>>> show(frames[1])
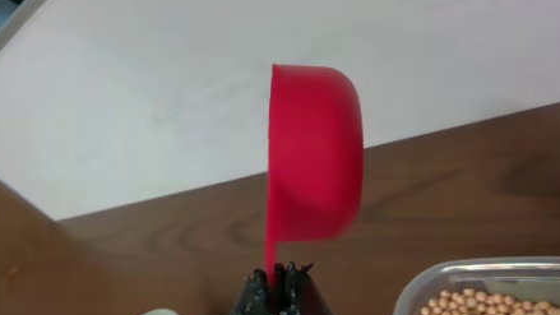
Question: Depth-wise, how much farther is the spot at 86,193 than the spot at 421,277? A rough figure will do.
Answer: 0.61 m

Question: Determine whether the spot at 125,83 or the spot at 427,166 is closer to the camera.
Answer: the spot at 427,166

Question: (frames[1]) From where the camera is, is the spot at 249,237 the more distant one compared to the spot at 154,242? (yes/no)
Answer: no

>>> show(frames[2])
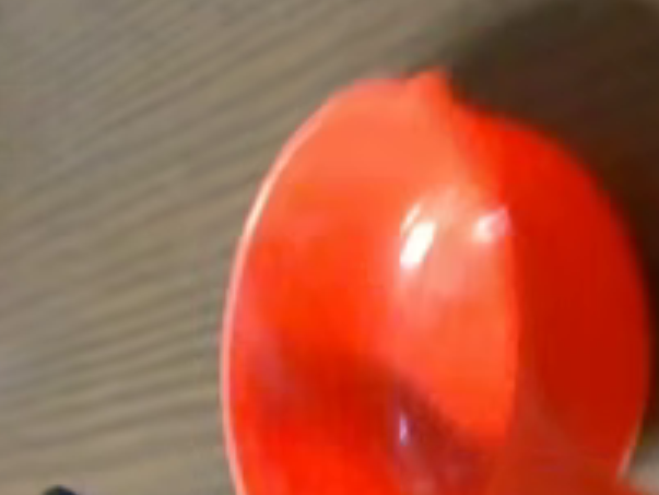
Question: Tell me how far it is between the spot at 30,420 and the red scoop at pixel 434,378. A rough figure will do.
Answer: 0.12 m

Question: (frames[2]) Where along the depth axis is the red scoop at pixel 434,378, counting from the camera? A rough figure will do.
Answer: 0.16 m

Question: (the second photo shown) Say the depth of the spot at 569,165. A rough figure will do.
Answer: 0.14 m

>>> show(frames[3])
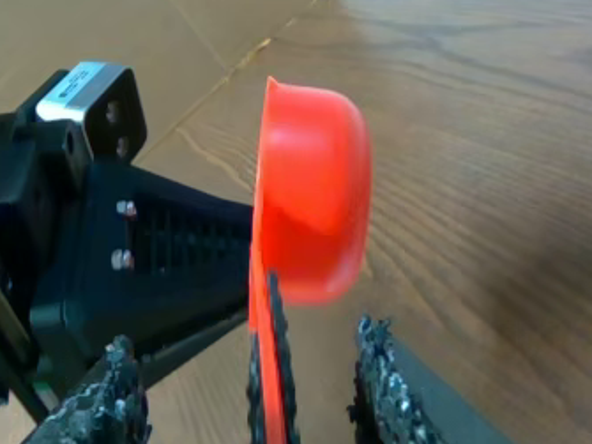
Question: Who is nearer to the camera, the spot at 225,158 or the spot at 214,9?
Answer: the spot at 225,158

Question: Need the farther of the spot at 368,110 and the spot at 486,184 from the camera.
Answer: the spot at 368,110

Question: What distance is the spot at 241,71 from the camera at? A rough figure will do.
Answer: 0.88 m

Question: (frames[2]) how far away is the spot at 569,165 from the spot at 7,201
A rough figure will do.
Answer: 0.15 m

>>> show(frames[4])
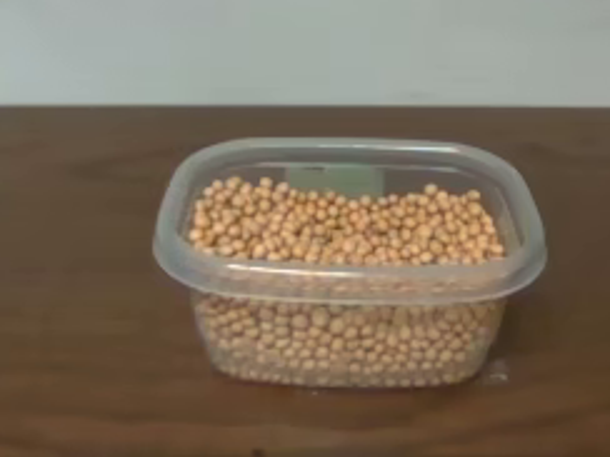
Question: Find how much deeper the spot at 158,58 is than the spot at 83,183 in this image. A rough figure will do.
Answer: 0.09 m

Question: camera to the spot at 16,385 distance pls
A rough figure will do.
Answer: 0.36 m

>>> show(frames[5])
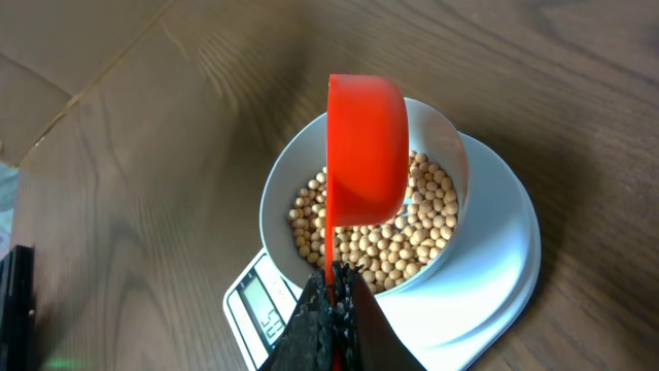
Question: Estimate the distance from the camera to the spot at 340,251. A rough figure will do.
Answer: 0.20 m

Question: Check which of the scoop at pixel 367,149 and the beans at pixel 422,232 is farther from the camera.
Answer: the beans

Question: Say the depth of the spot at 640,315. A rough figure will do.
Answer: 0.17 m

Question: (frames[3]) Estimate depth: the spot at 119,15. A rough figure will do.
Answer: 0.78 m

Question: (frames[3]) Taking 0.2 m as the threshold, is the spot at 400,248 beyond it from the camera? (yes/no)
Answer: yes

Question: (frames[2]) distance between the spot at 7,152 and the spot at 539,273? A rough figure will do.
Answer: 0.16 m

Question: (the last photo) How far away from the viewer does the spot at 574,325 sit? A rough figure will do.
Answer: 0.17 m

